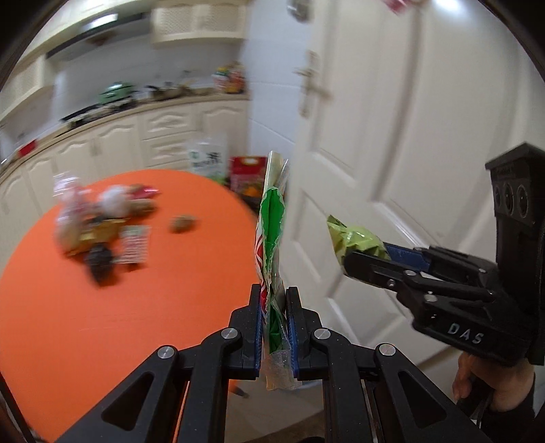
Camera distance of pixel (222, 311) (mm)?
211 millimetres

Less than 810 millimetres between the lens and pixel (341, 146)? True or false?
True

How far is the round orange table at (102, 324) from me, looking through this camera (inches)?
6.8 inches

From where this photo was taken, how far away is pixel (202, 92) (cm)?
155.8 centimetres

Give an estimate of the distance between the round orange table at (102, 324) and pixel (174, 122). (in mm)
1576 millimetres

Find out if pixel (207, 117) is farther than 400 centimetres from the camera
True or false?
False

